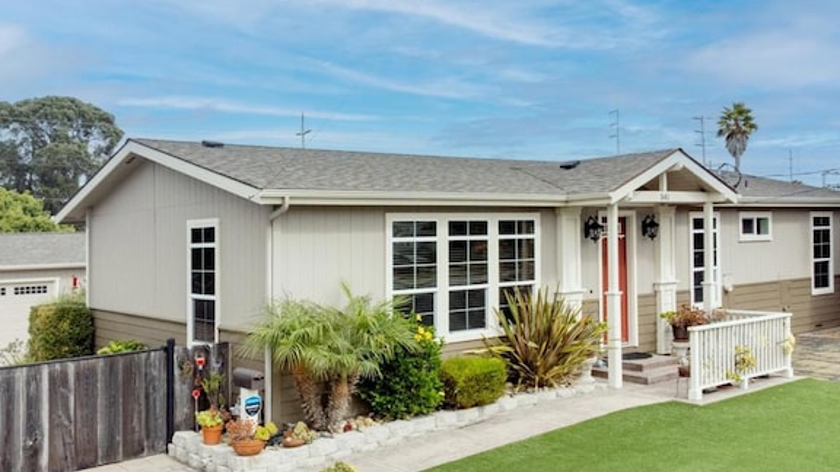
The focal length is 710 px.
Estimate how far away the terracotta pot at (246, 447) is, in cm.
707.8
